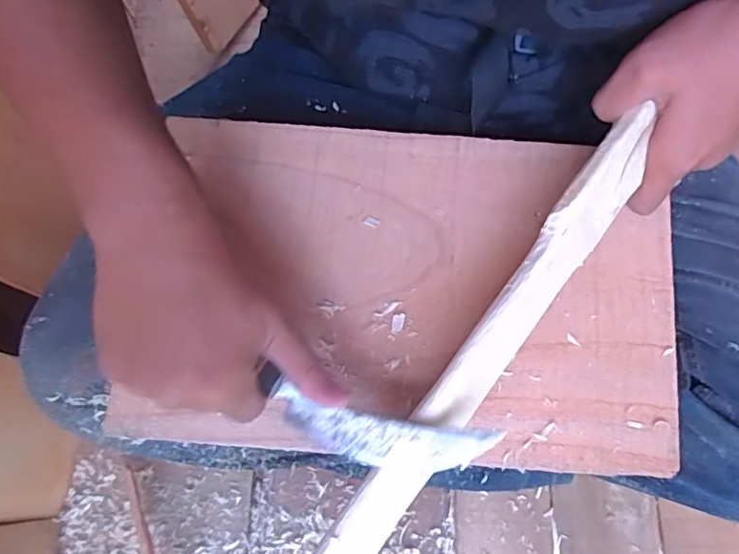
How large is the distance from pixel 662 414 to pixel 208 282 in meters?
0.26

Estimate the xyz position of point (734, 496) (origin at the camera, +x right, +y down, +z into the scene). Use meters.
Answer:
(0.215, 0.129, 0.322)

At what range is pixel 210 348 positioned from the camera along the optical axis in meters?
0.26

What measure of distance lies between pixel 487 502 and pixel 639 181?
1.033 ft

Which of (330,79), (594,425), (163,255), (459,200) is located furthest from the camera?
(330,79)

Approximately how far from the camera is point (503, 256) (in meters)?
0.35

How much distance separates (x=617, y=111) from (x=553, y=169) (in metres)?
0.07

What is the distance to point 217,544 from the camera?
495 mm

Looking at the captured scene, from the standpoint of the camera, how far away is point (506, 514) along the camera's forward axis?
1.634 feet

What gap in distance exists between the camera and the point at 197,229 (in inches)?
10.71

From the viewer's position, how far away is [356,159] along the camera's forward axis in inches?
14.59

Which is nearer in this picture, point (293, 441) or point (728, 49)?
point (728, 49)

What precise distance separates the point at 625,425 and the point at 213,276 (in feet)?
0.78

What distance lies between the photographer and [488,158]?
369 millimetres

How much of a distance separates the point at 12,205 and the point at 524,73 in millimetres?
380

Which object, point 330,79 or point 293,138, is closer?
point 293,138

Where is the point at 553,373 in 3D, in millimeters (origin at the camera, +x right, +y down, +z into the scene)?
(107, 57, 326)

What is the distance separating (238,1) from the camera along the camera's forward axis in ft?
2.13

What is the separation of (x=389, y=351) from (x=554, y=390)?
9.8cm

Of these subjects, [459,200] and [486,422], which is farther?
[459,200]

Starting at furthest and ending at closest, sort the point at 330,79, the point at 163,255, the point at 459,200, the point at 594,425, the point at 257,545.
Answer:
the point at 257,545, the point at 330,79, the point at 459,200, the point at 594,425, the point at 163,255

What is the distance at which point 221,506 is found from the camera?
50.6 centimetres

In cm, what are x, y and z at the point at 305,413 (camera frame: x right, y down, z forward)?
(-3.3, 7.0, 29.5)
